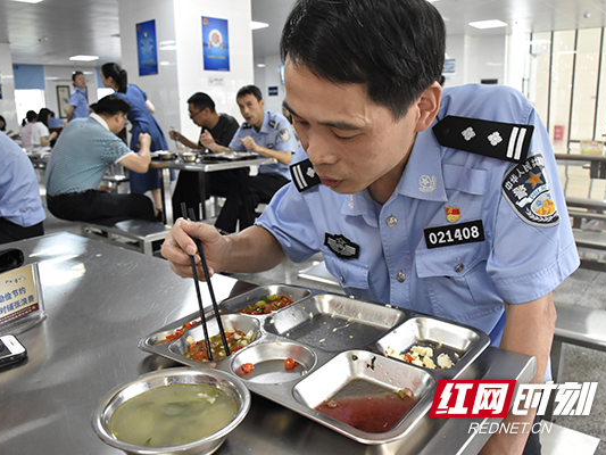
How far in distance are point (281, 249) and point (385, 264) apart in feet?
1.15

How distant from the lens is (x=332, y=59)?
2.51ft

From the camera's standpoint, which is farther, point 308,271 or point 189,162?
point 189,162

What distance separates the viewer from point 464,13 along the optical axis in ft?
33.1

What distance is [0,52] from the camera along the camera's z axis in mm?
12618

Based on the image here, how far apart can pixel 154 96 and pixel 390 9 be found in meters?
6.85

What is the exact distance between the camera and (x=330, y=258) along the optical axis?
1.32m

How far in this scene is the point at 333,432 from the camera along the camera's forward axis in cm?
70

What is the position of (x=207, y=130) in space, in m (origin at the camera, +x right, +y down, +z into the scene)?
(-1.05, -1.07, 5.44)

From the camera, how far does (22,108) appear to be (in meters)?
19.6

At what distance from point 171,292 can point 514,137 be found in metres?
0.92

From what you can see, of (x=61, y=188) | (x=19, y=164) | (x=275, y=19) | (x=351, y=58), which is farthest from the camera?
(x=275, y=19)

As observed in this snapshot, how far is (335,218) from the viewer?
1273 millimetres

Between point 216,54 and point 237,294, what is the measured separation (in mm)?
6394

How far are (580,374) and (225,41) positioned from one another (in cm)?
632

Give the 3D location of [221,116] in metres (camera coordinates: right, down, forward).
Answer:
(-0.91, -1.23, 5.48)

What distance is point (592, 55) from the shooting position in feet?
43.1

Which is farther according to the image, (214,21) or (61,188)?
(214,21)

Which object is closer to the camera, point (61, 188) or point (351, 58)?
point (351, 58)

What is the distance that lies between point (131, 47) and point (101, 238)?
14.7ft

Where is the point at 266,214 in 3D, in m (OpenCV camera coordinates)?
(-0.11, -0.04, 1.44)

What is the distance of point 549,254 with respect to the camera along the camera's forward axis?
0.97 metres

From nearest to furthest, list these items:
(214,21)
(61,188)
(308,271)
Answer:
(308,271) < (61,188) < (214,21)
